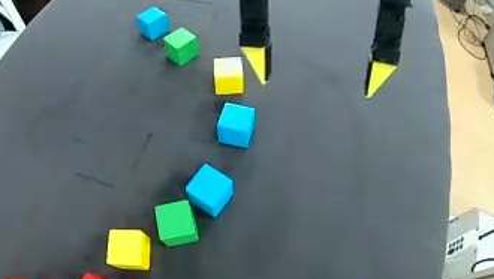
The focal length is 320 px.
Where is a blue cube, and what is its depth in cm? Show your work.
Location: (211, 188)
Edges: (193, 178), (227, 203)
Size in pixels = sqrt((227 - 193)**2 + (203 - 178)**2) = 42 px
True size ~ 3.6 cm
Distance from the camera = focal length * true size / size in pixels = 320 * 3.6 / 42 = 27.4 cm
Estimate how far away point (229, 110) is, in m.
0.300
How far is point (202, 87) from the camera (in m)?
0.345
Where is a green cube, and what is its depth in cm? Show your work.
Location: (174, 216)
Edges: (172, 203), (180, 243)
Size in pixels = sqrt((180 - 172)**2 + (243 - 203)**2) = 41 px
True size ~ 3.4 cm
Distance from the camera = focal length * true size / size in pixels = 320 * 3.4 / 41 = 26.5 cm
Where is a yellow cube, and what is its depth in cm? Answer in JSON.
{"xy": [127, 246], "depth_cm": 24.5}
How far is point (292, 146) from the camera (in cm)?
32.0
